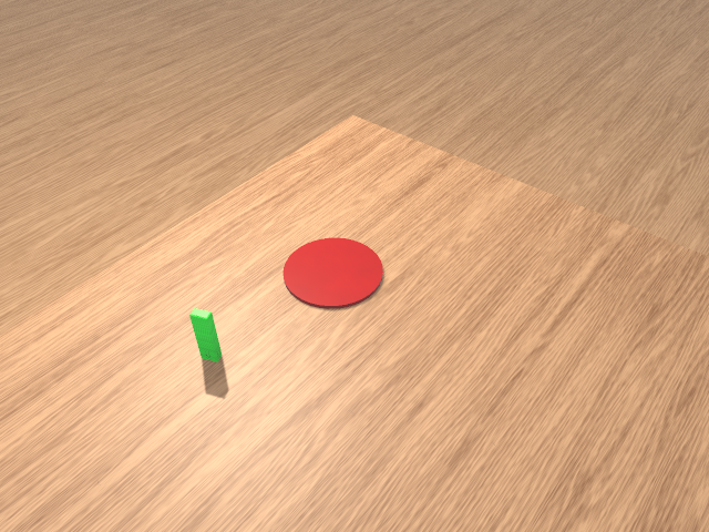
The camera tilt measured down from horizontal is 43 deg.
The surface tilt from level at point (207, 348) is 90 deg.
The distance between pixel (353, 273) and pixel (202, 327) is 7 inches.
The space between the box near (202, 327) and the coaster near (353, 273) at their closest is 4 inches.
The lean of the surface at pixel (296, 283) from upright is 90 deg.
